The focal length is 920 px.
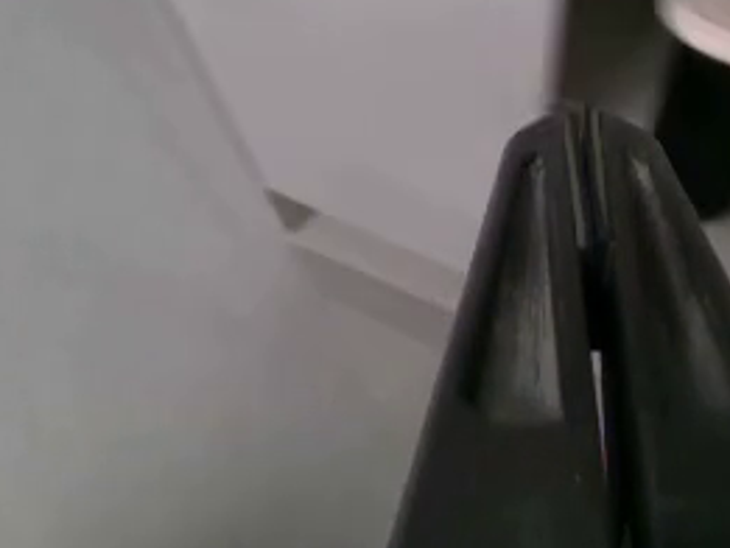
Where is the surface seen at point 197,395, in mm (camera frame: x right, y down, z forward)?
(-163, 119, 973)

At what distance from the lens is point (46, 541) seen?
3.182ft

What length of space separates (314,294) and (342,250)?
0.180 feet

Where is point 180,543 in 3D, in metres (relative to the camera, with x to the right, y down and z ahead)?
(-0.170, 0.255, 0.942)

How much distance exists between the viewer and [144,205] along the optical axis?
1061 mm

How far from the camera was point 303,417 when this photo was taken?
94.5 centimetres

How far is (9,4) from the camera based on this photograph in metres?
1.170

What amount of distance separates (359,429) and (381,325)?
4.05 inches

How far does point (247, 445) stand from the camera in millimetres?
947

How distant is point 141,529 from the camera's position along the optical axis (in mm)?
954

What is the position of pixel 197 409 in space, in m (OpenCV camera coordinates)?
(-0.162, 0.132, 0.968)

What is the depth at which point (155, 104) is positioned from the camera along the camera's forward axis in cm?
110.5

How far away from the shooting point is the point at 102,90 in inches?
44.21

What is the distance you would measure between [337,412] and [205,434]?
0.429 feet

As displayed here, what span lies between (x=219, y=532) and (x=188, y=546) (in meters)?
0.032

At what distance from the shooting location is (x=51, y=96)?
44.49 inches

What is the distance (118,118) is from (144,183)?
3.65 inches
